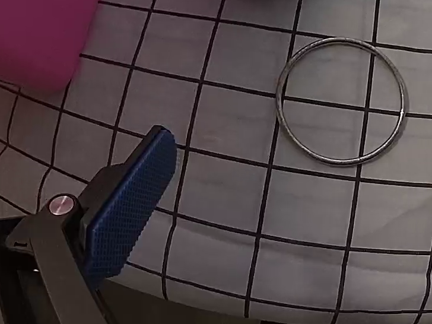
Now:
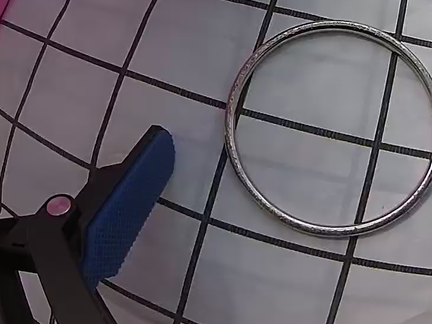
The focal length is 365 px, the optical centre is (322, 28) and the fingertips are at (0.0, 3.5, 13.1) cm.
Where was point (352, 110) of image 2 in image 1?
[350, 90]
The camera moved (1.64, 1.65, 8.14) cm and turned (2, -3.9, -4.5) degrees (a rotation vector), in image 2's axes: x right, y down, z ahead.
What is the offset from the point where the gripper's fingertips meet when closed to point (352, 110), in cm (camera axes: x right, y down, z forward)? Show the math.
Same point in image 1: (350, 90)
Lens distortion: small
Without the rotation = (350, 90) rotated by (-2, 3.9, 4.5) degrees = (370, 107)
Parallax in x = 370 - 352 = 18 px
Pixels from centre = 370 - 322 = 48 px
Depth = (focal length * move right - pixels from centre * move ahead) / parallax = (365 * 1.64 - 48 * 8.14) / 18 = (598.6 - 390.72) / 18 = 207.88 / 18 = 11.5 cm
Right of the camera = (x - centre x) * depth / focal length = (352 - 322) * 11.5 / 365 = 0.9 cm
Down from the camera = (y - centre y) * depth / focal length = (110 - 28) * 11.5 / 365 = 2.6 cm
Offset = (right, down, depth) - fingertips = (0.9, 2.6, 11.5) - (0.0, 3.5, 13.1) = (0.9, -0.9, -1.6) cm
Is that point where the fingertips would close? maybe
